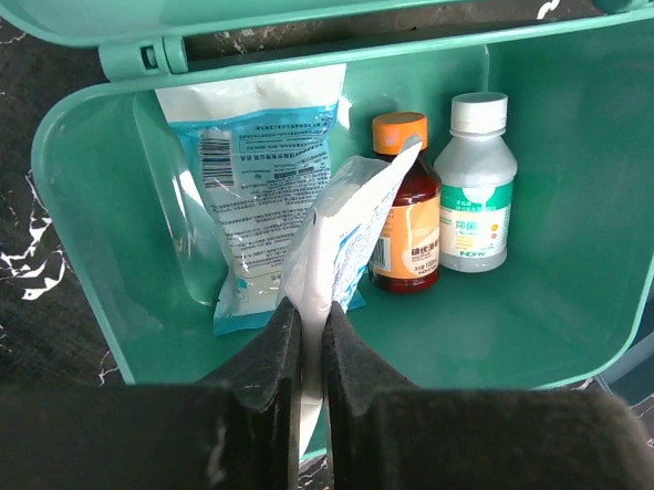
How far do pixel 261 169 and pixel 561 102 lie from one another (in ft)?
0.493

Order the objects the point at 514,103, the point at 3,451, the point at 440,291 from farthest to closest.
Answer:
the point at 440,291
the point at 514,103
the point at 3,451

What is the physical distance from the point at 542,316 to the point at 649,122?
0.363 ft

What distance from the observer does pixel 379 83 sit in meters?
0.243

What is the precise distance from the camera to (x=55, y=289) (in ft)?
0.824

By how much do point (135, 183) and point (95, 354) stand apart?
0.464ft

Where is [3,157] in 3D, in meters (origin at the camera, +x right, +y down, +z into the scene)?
(-0.164, -0.044, 0.215)

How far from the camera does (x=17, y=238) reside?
0.233 meters

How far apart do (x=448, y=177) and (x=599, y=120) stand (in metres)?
0.076

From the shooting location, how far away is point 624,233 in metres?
0.191

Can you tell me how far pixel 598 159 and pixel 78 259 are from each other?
211 mm

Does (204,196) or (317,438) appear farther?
(204,196)

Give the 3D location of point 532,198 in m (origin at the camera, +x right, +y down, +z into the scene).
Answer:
(0.115, -0.026, 0.244)

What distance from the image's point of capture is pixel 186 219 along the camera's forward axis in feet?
0.819

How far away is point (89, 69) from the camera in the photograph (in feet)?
0.685

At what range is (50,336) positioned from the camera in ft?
0.863

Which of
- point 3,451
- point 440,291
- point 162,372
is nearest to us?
point 3,451

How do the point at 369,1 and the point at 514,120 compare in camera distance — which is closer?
the point at 369,1

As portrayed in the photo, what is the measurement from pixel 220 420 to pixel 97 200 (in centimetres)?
13.0

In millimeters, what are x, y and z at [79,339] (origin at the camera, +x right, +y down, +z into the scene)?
(-157, 60, 268)

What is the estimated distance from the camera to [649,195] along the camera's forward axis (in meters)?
0.176

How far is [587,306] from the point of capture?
0.219 meters
